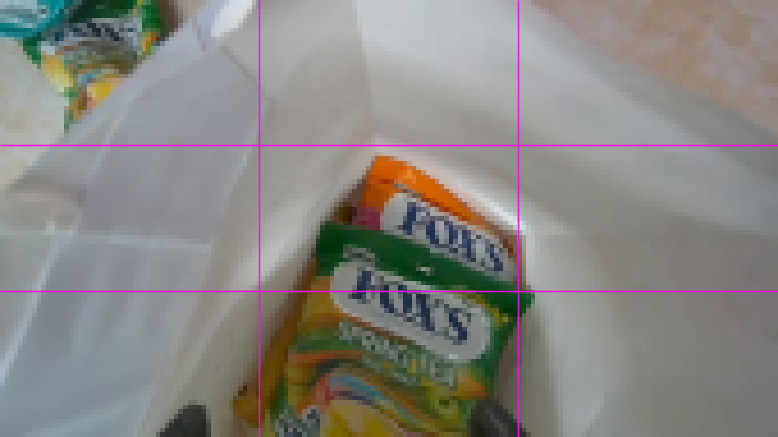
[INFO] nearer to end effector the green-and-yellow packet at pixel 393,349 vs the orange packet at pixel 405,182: the green-and-yellow packet
